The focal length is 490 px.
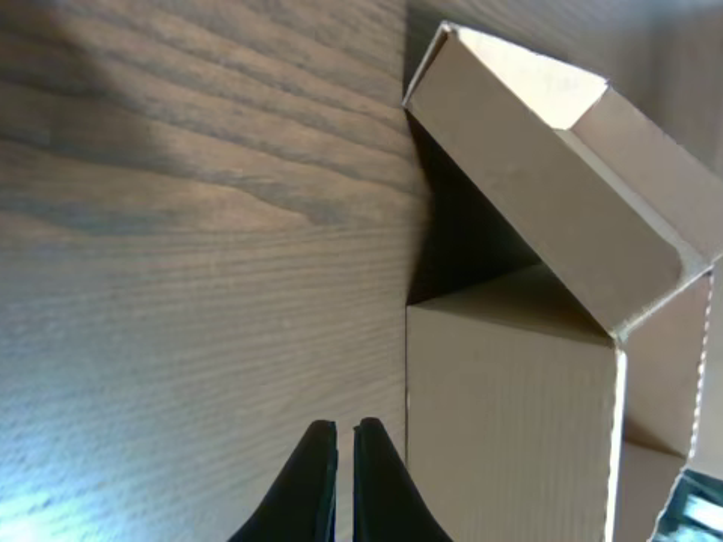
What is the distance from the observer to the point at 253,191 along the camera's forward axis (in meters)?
0.177

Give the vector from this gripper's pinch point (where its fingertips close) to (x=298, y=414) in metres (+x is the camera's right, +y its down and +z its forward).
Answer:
(-0.022, 0.027, 0.111)

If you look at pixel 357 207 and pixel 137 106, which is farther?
pixel 357 207

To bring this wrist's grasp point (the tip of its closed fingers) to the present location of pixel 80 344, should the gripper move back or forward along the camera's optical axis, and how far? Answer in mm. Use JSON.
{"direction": "forward", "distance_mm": 44}

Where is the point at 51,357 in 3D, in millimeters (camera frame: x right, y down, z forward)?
(-87, 24, 133)

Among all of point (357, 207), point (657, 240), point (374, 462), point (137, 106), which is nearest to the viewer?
point (374, 462)

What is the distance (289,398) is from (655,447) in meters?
0.310

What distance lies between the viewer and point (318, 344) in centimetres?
21.0

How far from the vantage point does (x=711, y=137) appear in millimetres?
818

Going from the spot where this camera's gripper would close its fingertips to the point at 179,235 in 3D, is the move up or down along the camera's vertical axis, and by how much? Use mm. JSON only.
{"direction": "up", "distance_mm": 46}

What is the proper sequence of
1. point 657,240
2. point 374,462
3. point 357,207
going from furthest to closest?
point 357,207 → point 657,240 → point 374,462

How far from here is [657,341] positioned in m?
0.348

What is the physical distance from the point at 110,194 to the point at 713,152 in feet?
3.241

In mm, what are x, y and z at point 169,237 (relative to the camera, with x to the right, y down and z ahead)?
(-62, -11, 155)

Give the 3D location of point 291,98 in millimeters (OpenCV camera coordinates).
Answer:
(-27, -66, 185)

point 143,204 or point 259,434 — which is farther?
point 259,434

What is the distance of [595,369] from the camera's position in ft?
0.618

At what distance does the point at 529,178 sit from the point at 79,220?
6.35 inches

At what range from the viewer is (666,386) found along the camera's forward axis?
35.2cm

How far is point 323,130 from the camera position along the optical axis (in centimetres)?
19.9

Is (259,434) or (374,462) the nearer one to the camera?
(374,462)

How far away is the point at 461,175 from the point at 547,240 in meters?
0.095

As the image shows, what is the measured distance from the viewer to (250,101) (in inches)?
6.79

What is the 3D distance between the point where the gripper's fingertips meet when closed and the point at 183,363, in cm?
8.9

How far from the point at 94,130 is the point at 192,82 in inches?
1.42

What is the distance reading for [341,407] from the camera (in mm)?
225

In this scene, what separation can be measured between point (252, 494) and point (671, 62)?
0.655 m
